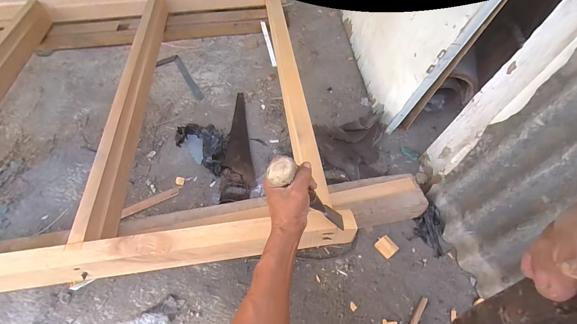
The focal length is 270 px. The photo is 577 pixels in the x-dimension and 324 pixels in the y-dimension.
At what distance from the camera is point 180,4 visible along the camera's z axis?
4.097ft

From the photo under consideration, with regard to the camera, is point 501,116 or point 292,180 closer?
point 292,180

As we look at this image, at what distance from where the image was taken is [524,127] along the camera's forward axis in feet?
1.704

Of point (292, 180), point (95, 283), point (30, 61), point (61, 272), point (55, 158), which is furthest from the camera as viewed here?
point (30, 61)

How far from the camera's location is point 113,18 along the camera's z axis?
4.275 ft

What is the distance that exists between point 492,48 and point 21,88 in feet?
5.867

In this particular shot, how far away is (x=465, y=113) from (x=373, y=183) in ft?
0.946

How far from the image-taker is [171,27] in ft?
4.097

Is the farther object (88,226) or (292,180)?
(88,226)

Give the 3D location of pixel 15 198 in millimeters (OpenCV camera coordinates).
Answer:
(-842, 114, 845)

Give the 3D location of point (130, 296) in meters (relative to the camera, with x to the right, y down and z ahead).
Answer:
(-0.386, 0.329, 0.673)

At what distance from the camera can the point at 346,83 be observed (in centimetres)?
109.6

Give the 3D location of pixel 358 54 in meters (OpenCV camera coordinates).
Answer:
(0.286, -0.437, 1.116)

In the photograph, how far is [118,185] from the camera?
709 millimetres

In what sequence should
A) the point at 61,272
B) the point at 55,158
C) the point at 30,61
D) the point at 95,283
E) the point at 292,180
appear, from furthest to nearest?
the point at 30,61, the point at 55,158, the point at 95,283, the point at 61,272, the point at 292,180

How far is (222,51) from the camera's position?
1.200m

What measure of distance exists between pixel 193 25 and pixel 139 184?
0.805 metres

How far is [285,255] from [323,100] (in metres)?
0.755

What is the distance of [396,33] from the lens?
33.94 inches

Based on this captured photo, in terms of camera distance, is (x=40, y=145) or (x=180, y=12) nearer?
(x=40, y=145)

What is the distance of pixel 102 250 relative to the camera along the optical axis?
550mm

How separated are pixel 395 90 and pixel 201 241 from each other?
28.14 inches

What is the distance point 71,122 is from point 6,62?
0.982 ft
